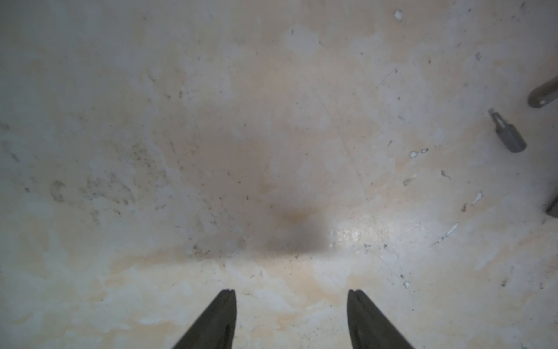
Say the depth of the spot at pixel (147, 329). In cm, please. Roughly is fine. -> about 13 cm
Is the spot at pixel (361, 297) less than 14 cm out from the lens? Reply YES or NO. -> YES
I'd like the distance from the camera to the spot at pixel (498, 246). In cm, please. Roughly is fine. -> about 12 cm
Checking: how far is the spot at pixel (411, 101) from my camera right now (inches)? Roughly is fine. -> about 4 in
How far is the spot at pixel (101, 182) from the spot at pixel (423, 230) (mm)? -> about 188 mm
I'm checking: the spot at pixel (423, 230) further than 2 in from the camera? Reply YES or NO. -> YES
